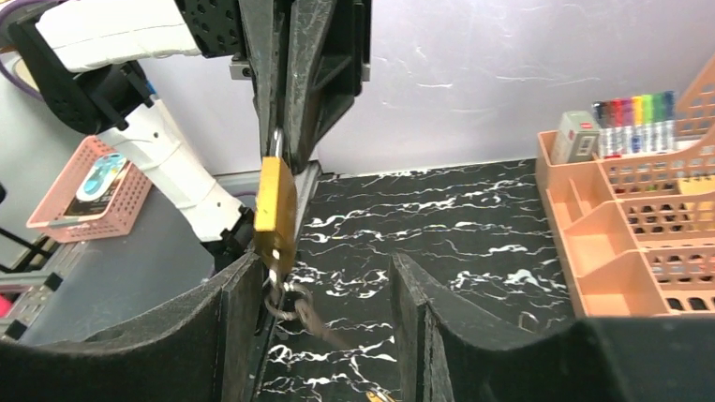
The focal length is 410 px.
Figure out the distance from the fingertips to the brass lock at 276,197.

2.9 centimetres

